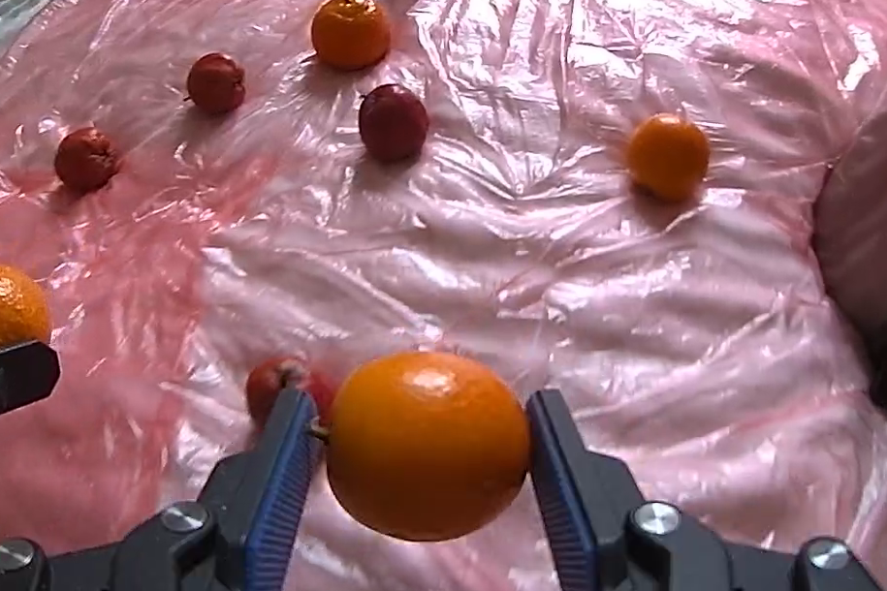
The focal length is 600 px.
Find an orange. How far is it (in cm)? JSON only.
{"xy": [428, 446], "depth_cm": 10.2}
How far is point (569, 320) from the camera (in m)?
0.21
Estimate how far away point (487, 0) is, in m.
0.33
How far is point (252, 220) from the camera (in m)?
0.25
